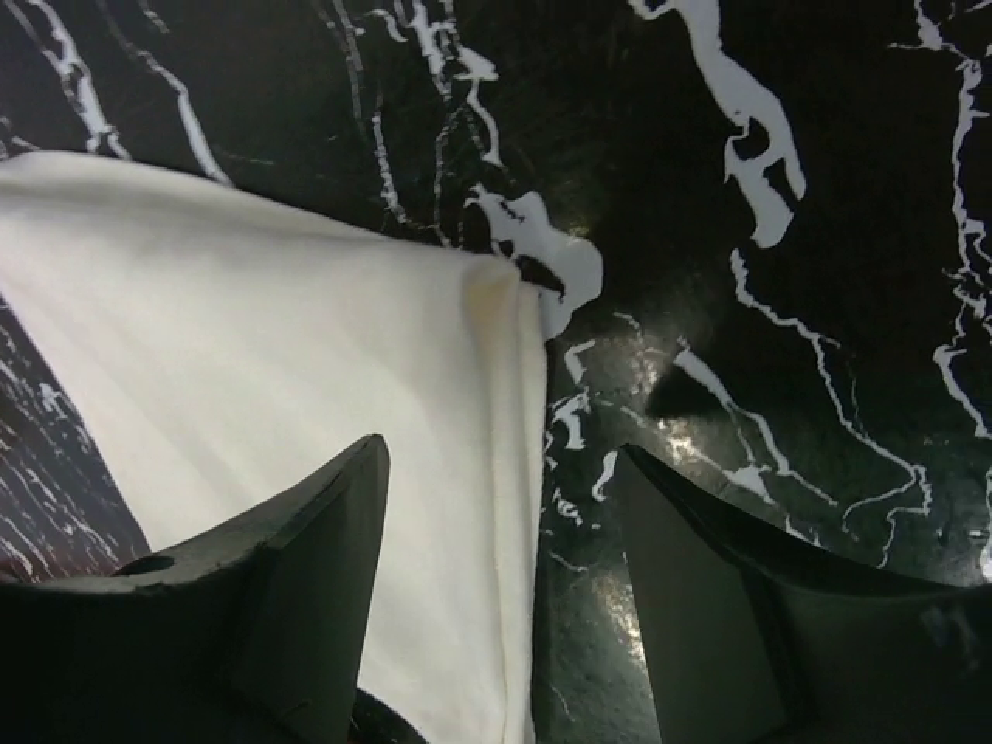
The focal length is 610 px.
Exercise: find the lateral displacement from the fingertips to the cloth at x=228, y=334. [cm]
9.0 cm to the left.
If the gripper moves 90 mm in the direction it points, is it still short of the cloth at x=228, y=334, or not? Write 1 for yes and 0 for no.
0
